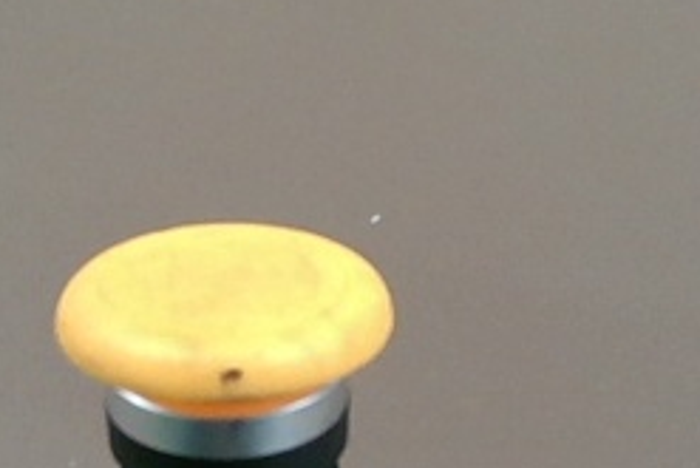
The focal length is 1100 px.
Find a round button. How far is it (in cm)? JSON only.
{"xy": [216, 319], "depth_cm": 11.7}
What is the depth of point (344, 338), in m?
0.117
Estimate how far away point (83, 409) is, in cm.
23.7
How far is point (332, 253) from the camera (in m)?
0.129
